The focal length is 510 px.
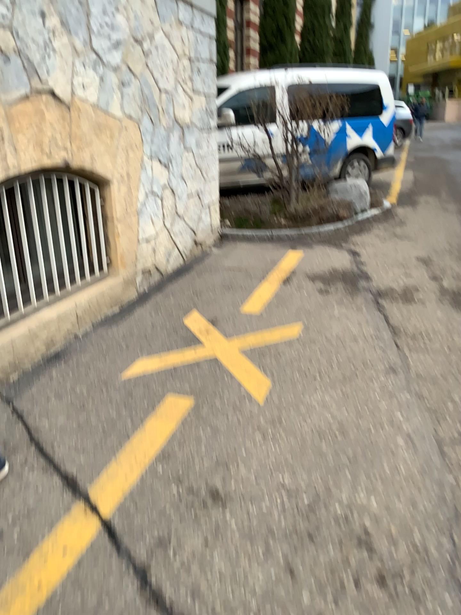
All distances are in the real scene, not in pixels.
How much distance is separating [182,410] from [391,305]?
6.74ft

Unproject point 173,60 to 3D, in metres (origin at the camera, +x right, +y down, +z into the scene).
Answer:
(-0.46, -1.94, 4.10)

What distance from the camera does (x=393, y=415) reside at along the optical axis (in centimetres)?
245

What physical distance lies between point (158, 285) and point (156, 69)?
1.68m

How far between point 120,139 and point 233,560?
2788 mm

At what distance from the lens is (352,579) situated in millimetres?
1597

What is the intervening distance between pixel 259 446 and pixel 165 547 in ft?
2.15

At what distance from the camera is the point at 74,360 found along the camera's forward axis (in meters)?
2.99

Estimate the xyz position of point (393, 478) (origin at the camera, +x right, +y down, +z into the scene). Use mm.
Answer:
(658, 710, 2033)

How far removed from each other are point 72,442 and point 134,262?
1841 millimetres

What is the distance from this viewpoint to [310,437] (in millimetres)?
2297

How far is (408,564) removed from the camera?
1648 mm

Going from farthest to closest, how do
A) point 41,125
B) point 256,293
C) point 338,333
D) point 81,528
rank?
point 256,293 → point 338,333 → point 41,125 → point 81,528

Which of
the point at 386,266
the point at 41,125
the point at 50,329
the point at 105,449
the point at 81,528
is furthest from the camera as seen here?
the point at 386,266

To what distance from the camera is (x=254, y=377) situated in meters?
2.68

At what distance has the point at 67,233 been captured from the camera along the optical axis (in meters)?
3.16

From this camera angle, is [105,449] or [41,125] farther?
[41,125]

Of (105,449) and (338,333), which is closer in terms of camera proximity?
(105,449)

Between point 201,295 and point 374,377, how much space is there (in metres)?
1.70

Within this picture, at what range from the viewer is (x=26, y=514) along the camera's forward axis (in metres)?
1.86

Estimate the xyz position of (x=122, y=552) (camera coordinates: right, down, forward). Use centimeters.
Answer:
(-36, 84, 169)

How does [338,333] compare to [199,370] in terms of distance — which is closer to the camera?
[199,370]

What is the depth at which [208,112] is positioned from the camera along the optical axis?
4.97m
